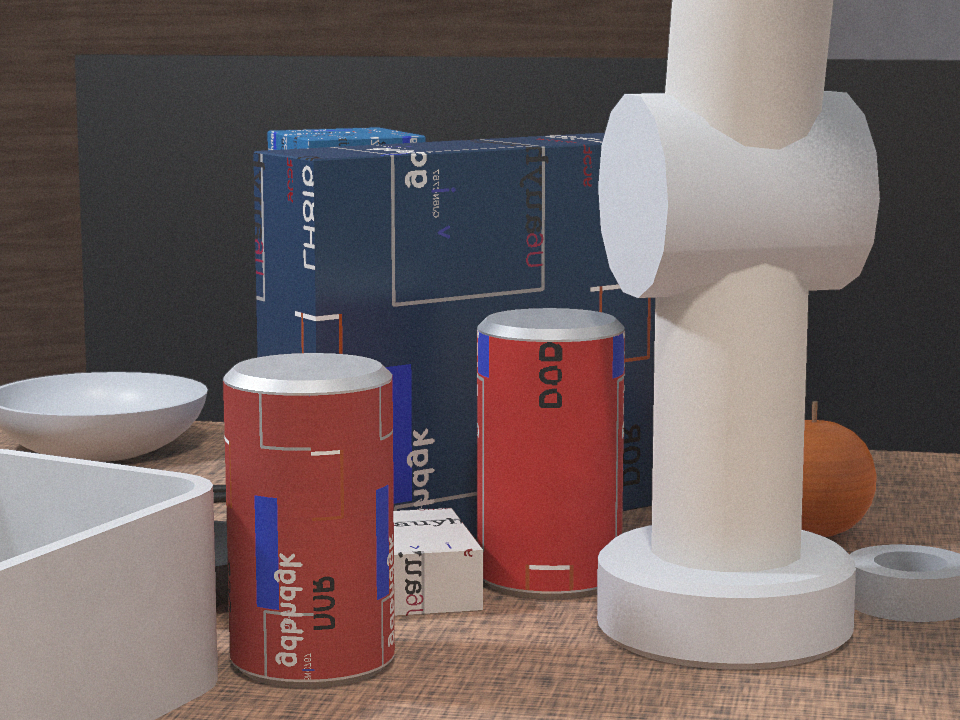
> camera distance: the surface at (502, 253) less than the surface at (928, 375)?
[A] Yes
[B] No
A
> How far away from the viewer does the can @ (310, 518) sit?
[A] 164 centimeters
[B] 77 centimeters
B
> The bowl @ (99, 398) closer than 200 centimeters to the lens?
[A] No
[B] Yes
B
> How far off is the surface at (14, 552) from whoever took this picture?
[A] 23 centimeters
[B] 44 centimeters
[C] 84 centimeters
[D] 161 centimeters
C
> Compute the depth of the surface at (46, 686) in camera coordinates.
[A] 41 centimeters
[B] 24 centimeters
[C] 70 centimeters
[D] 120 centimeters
C
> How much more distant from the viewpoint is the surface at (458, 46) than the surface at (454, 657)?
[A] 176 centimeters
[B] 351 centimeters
B
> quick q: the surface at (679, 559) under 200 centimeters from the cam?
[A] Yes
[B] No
A
